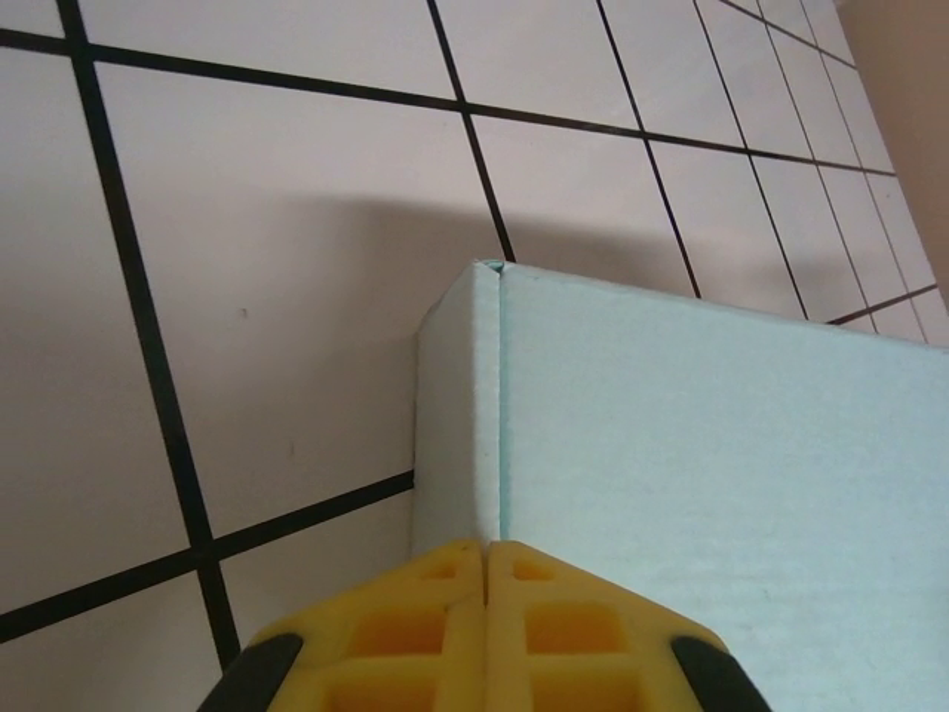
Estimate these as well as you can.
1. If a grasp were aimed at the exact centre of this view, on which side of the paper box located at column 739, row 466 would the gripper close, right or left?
Left.
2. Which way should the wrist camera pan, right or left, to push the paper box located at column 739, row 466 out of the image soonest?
Left.
